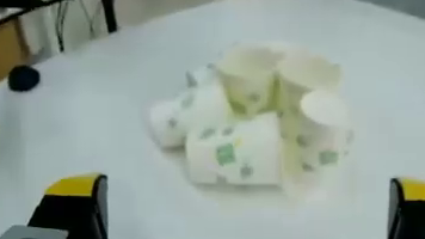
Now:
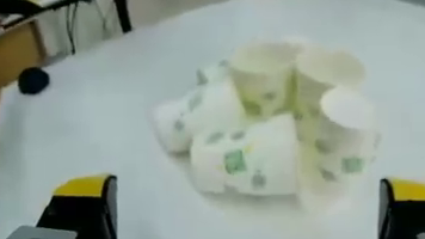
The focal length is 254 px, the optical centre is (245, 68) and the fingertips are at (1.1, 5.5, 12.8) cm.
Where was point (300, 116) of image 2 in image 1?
[282, 114]
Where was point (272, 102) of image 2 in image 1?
[256, 102]
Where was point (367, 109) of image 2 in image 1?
[344, 110]
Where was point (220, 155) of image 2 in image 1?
[212, 149]
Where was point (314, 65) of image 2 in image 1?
[295, 70]
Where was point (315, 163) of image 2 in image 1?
[297, 156]
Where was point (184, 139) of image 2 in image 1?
[178, 135]
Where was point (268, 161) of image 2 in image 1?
[254, 155]
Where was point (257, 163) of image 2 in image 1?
[244, 157]
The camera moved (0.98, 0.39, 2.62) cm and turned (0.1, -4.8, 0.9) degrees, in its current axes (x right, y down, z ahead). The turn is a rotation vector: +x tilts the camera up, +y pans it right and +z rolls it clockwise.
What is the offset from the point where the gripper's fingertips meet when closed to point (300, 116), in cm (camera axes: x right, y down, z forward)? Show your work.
Same point in image 1: (282, 114)
Lens distortion: small
Without the rotation = (282, 114) rotated by (-0.1, 4.8, -0.9) degrees = (305, 114)
Parallax in x = 305 - 300 = 5 px, too small to triangulate
Depth ~ 24.4 cm
Right of the camera = (x - centre x) * depth / focal length = (300 - 245) * 24.4 / 254 = 5.3 cm
Down from the camera = (y - centre y) * depth / focal length = (116 - 68) * 24.4 / 254 = 4.6 cm
Offset = (right, down, depth) - fingertips = (5.3, 4.6, 24.4) - (1.1, 5.5, 12.8) = (4.2, -0.9, 11.6) cm
Between the fingers? no
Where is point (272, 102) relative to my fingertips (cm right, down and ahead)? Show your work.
Same point in image 1: (256, 102)
Lens distortion: small
Without the rotation = (256, 102) rotated by (-0.1, 4.8, -0.9) degrees = (278, 102)
Parallax in x = 278 - 272 = 6 px, too small to triangulate
Depth ~ 25.2 cm
Right of the camera = (x - centre x) * depth / focal length = (272 - 245) * 25.2 / 254 = 2.7 cm
Down from the camera = (y - centre y) * depth / focal length = (102 - 68) * 25.2 / 254 = 3.4 cm
Offset = (right, down, depth) - fingertips = (2.7, 3.4, 25.2) - (1.1, 5.5, 12.8) = (1.6, -2.1, 12.4) cm
Between the fingers? no
